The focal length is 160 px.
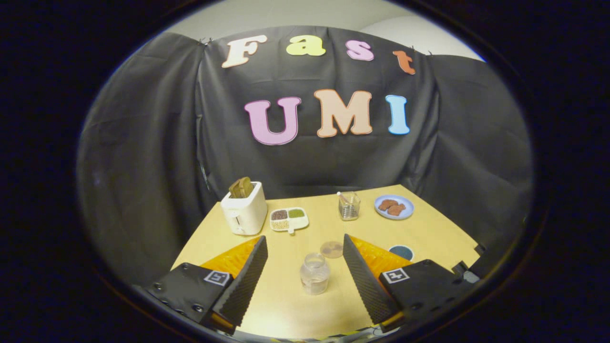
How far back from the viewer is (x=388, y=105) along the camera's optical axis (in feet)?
2.596

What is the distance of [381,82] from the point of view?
728mm

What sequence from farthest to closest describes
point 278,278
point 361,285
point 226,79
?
point 226,79, point 278,278, point 361,285

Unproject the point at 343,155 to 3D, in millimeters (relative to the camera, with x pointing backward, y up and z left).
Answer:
(-878, 147, -198)

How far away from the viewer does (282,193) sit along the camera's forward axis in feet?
3.090

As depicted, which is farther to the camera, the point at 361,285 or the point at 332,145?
the point at 332,145

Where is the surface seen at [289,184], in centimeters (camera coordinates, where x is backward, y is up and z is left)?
(-92.5, -4.7, 11.6)

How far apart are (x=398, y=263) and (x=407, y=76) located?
4.240ft

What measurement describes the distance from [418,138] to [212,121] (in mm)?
1342

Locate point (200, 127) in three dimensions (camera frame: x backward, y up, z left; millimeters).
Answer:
(-703, 337, 633)

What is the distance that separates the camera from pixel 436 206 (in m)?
0.955

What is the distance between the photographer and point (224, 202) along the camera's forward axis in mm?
487

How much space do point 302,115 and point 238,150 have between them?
0.413 metres

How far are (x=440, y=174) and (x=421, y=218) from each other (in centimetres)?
68.0

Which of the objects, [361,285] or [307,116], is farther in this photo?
[307,116]

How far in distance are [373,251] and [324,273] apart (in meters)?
0.202

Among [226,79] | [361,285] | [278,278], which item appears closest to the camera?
[361,285]

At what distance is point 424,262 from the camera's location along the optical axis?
6.5 cm

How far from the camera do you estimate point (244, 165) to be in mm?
840

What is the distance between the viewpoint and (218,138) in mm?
756

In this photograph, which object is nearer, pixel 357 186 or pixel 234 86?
pixel 234 86

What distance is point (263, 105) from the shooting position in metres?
0.727

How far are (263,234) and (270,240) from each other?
5.0 cm
